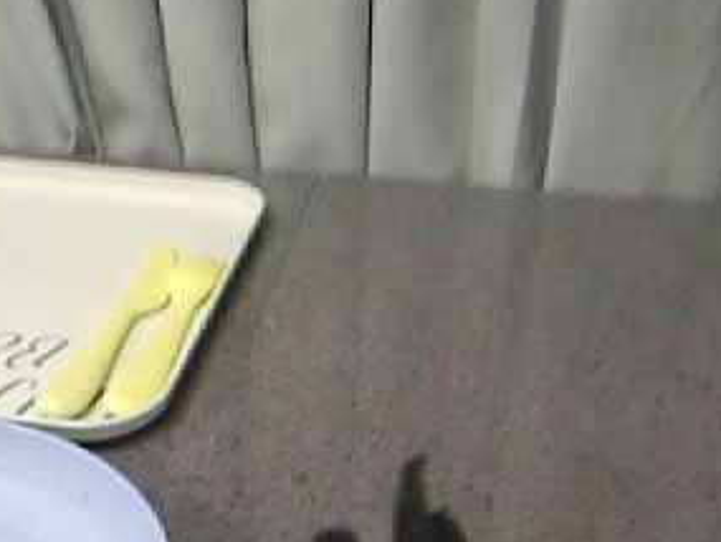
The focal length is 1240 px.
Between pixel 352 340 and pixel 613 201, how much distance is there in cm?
24.6

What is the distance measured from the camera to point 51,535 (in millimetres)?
455

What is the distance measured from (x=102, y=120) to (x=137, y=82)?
0.041 m

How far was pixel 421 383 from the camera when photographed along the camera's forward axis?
57.6 cm

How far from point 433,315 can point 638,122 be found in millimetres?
217

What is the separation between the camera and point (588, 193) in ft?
2.561

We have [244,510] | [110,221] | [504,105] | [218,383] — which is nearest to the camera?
[244,510]

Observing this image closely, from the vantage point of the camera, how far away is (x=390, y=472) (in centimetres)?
51.3

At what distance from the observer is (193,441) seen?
526 millimetres

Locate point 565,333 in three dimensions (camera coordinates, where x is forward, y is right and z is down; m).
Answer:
(0.622, 0.103, 0.031)

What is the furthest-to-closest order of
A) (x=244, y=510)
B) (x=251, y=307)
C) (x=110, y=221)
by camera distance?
(x=110, y=221) → (x=251, y=307) → (x=244, y=510)

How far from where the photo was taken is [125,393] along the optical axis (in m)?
0.543

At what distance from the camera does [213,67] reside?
0.775 metres

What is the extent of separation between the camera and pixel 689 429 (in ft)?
1.807

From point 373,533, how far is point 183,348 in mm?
151

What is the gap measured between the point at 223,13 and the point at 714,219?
0.322 meters

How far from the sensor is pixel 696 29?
2.400ft

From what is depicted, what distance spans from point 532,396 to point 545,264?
5.45 inches

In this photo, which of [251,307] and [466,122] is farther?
[466,122]

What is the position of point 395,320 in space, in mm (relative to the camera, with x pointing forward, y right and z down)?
(625, 18, 25)

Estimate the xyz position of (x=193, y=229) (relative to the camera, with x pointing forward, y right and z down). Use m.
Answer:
(0.703, -0.094, -0.024)

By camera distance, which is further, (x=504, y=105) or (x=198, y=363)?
(x=504, y=105)
